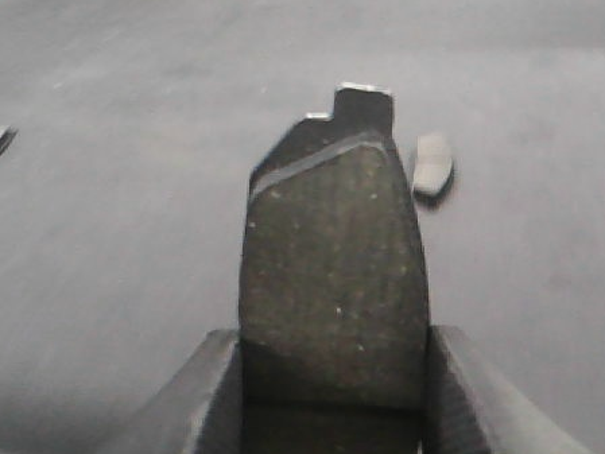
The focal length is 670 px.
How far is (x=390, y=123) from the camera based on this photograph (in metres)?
0.126

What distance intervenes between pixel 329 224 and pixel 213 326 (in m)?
0.383

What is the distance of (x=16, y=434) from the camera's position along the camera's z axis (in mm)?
462

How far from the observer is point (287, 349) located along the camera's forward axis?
118 millimetres

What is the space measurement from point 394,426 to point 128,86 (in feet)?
2.579

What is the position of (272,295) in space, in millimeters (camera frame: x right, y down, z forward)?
(-5, 12, 118)

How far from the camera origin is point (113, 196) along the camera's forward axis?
64.0 centimetres

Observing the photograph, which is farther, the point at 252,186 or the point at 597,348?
the point at 597,348

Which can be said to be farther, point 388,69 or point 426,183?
point 388,69

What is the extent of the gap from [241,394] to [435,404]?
0.034 m

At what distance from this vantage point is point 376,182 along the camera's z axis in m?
0.114

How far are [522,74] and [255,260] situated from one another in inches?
27.85

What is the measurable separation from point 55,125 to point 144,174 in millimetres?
179

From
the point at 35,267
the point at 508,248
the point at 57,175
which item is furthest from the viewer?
the point at 57,175

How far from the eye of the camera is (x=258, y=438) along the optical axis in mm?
120

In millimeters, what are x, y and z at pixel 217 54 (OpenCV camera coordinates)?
(-114, -233, 900)

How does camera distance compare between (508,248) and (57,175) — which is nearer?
(508,248)

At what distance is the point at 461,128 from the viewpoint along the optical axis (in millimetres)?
666

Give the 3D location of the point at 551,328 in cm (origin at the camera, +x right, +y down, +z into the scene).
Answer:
(16.7, 6.8, 44.2)

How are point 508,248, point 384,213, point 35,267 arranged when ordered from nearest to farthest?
point 384,213
point 508,248
point 35,267

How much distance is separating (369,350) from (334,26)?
87.8 centimetres

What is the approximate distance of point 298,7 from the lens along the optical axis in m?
1.024

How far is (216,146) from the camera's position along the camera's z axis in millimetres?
695
